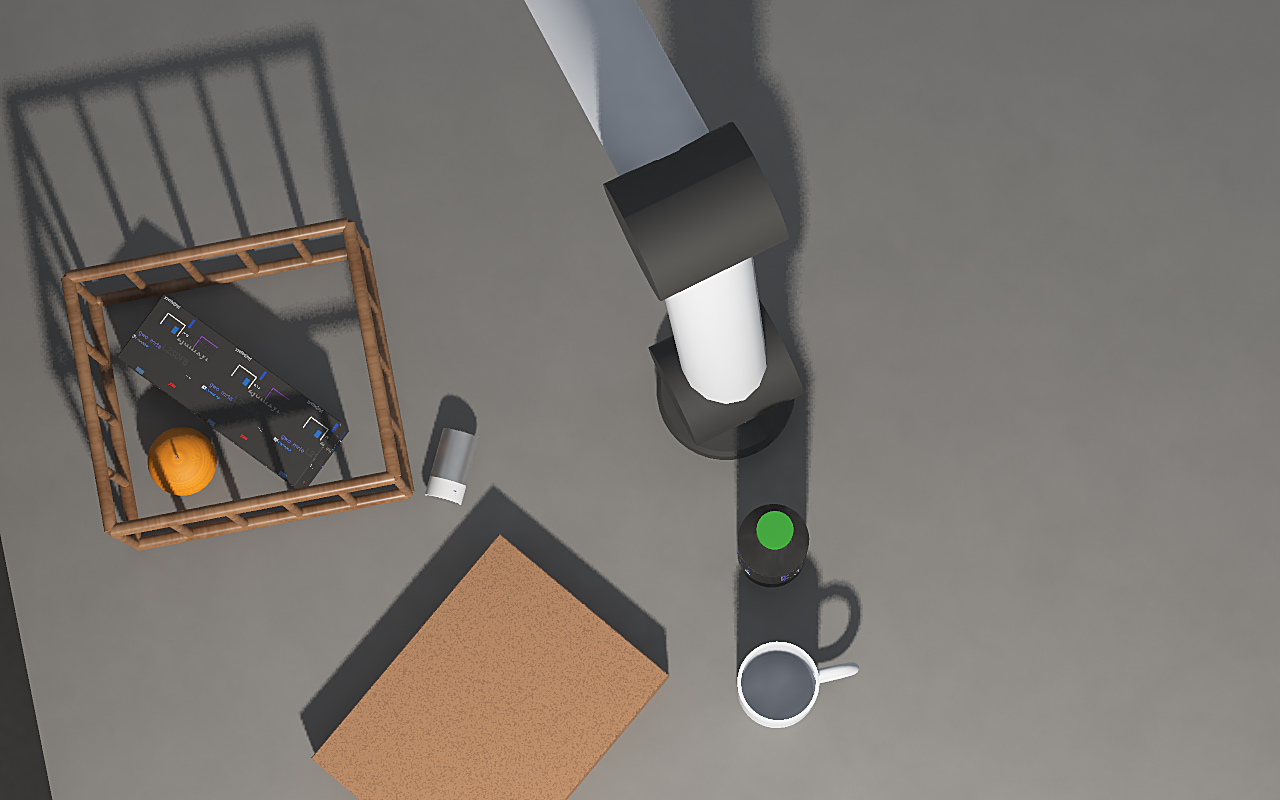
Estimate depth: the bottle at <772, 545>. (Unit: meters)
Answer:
Somewhere near 2.98 m.
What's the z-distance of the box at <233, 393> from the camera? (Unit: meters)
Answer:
Somewhere near 3.17 m.
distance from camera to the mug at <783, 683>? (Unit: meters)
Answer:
It's 3.19 m away.
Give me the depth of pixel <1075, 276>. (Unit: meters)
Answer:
3.23 m from the camera.
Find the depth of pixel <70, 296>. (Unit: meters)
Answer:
Roughly 3.10 m from the viewpoint.
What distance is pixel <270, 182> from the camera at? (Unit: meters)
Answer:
3.26 m or so.
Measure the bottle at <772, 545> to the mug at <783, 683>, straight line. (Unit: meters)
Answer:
Just about 0.25 m.
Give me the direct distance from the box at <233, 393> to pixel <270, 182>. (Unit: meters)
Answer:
Estimated: 0.21 m.
